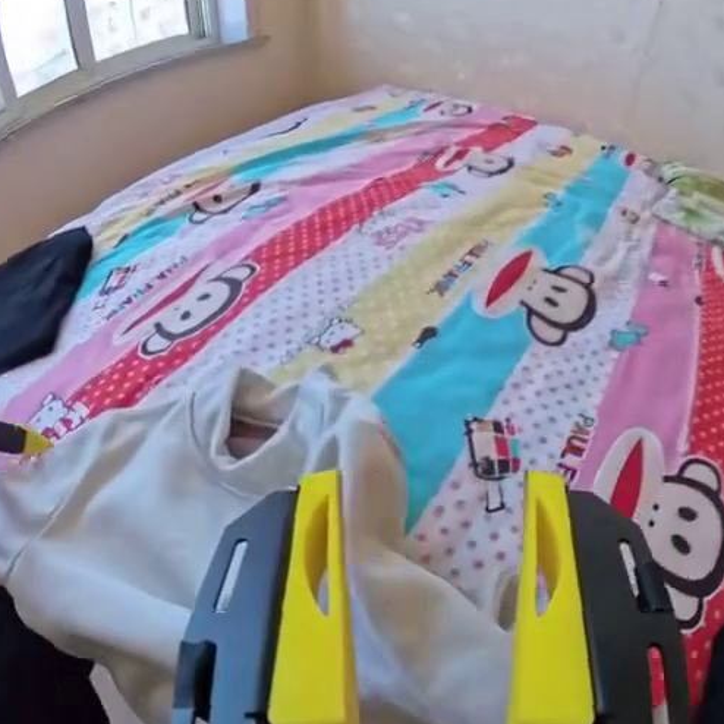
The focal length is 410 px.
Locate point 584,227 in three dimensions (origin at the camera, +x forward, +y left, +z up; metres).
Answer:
(0.765, -0.433, 0.298)

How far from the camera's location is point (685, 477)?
1.187 feet

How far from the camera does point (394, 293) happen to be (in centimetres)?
59.9

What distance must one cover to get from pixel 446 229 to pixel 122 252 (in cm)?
64.2

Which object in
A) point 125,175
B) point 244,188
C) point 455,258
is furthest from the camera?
point 125,175

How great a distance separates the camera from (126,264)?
0.767 metres

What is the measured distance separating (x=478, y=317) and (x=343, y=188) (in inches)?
19.08

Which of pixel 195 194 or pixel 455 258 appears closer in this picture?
pixel 455 258

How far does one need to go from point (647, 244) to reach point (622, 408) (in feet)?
1.713

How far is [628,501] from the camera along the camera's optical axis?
1.156 ft

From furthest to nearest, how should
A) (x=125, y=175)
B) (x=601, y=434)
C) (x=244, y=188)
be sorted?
1. (x=125, y=175)
2. (x=244, y=188)
3. (x=601, y=434)

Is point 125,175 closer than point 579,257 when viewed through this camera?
No

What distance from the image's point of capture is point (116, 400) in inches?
19.46

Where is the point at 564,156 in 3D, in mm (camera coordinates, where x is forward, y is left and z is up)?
(1076, -550, 638)

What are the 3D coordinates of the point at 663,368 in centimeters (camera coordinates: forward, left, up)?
(48.6, -41.7, 1.5)

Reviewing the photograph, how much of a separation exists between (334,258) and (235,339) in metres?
0.214

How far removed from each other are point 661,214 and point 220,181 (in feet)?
3.517

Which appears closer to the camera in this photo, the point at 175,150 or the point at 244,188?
the point at 244,188

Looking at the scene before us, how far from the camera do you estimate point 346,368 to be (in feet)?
1.644

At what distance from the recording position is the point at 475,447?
41.7cm

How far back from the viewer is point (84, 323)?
656mm

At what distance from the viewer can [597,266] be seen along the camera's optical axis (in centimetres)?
66.7

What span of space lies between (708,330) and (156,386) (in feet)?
2.754
